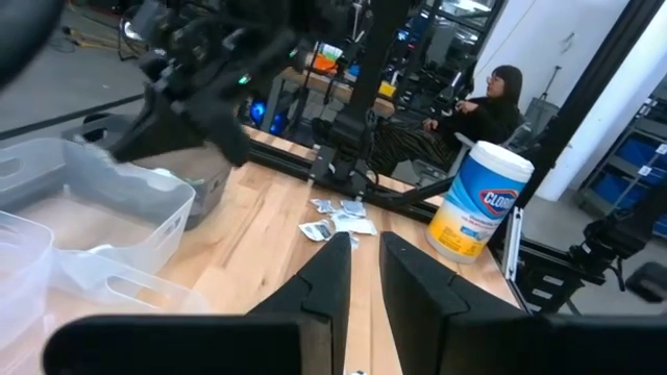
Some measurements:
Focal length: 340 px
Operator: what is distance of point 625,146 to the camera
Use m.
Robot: 3.81 meters.
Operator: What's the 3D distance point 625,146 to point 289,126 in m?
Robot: 3.85 meters.
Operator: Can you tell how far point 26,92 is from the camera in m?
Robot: 2.41 meters.
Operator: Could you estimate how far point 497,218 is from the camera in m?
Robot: 0.59 meters.
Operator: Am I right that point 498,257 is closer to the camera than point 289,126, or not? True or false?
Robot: True.
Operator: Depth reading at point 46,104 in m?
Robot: 2.35 meters.
